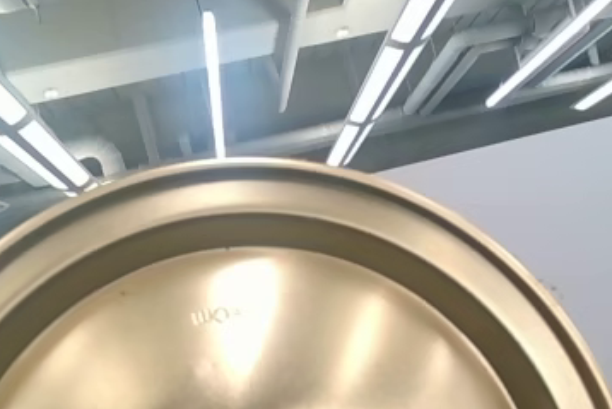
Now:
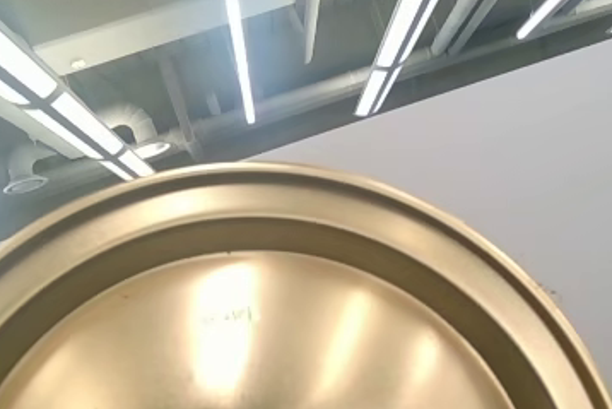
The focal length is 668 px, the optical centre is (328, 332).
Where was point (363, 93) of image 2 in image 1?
[334, 145]
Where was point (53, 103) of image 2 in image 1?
[21, 130]
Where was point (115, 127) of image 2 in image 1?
[83, 159]
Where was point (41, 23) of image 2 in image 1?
[16, 50]
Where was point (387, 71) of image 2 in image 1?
[359, 125]
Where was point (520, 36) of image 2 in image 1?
[489, 104]
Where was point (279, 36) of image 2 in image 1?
[255, 84]
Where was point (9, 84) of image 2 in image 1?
out of view
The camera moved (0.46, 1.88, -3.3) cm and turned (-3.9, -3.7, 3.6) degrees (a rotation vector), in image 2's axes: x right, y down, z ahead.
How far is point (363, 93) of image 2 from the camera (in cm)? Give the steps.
Match in image 1: (334, 145)
Lens distortion: small
Corrected for the turn = (334, 145) rotated by (3.9, 3.7, -3.6) degrees = (364, 93)
Shift in x = 364 − 363 = 1 px, too small to triangulate
Estimated depth ≈ 458.9 cm
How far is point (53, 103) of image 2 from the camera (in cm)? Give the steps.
Match in image 1: (21, 130)
Lens distortion: small
Corrected for the turn = (21, 130) rotated by (3.9, 3.7, -3.6) degrees = (52, 104)
Shift in x = 52 − 53 = -1 px, too small to triangulate
Estimated depth ≈ 310.6 cm
